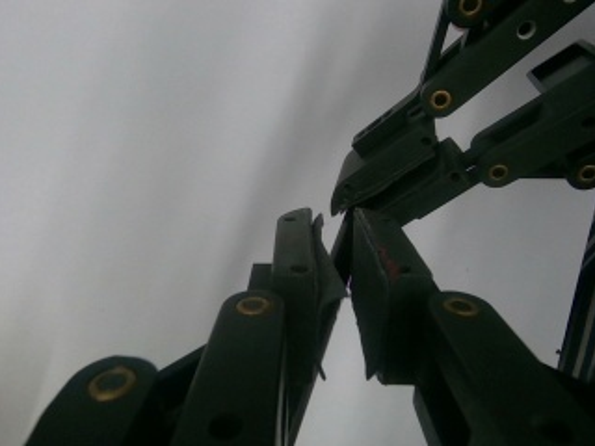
Measure how far the spot at pixel column 79, row 168 and the spot at pixel column 49, row 136 are from each other. Answer in inches. Round it.
approx. 1 inch
How far is the spot at pixel column 538, row 127 from the spot at pixel column 237, row 78? Answer in inches. Round it.
approx. 7 inches
Please compute the straight-line distance between the spot at pixel column 421, row 34 and the spot at pixel column 551, row 184. Answer in inches. Round it.
approx. 5 inches
Is it the spot at pixel column 538, row 127 or the spot at pixel column 237, row 78 that's farther from the camera?
the spot at pixel column 237, row 78
In this picture, how far from the camera is the spot at pixel column 421, row 34? Answer in inches. Round it.
approx. 9 inches
